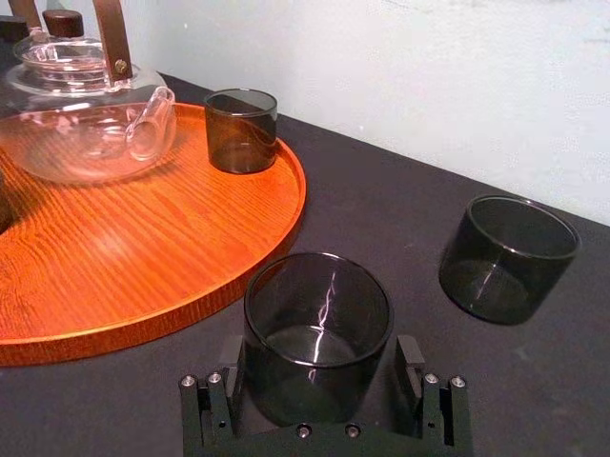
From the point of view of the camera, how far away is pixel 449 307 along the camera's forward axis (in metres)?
0.252

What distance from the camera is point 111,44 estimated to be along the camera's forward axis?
268mm

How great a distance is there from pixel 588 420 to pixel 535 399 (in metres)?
0.026

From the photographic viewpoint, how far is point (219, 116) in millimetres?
329

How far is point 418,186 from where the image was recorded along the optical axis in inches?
15.11

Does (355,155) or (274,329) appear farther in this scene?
(355,155)

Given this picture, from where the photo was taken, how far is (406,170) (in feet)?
1.342

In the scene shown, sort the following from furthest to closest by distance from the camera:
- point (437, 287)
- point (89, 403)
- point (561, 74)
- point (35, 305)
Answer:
point (561, 74), point (437, 287), point (35, 305), point (89, 403)

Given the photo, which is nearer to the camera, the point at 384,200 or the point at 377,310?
the point at 377,310

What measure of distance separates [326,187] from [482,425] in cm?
23.8

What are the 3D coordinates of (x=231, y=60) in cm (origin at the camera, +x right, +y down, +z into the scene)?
(-10.7, -24.5, 52.6)

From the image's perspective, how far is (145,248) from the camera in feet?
0.872

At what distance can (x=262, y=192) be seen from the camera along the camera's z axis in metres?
0.339

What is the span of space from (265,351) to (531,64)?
0.356m

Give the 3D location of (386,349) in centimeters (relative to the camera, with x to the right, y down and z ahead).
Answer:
(4.7, 6.8, 22.0)

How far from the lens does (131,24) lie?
0.599 meters

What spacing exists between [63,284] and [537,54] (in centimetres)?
42.2

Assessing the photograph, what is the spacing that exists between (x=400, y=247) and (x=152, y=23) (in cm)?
53.2

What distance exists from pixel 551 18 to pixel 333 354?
34.0cm

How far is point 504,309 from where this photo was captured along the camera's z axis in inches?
9.34

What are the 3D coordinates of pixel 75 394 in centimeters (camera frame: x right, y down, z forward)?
(-11.3, 7.8, 18.1)

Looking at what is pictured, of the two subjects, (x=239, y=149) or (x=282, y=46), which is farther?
(x=282, y=46)

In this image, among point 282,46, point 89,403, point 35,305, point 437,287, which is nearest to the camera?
point 89,403
